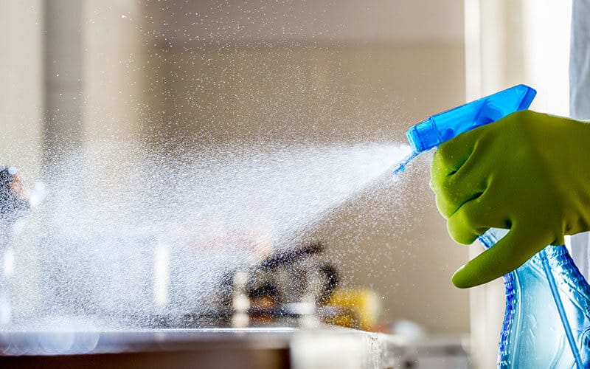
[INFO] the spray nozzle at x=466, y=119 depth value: 57.9 centimetres.
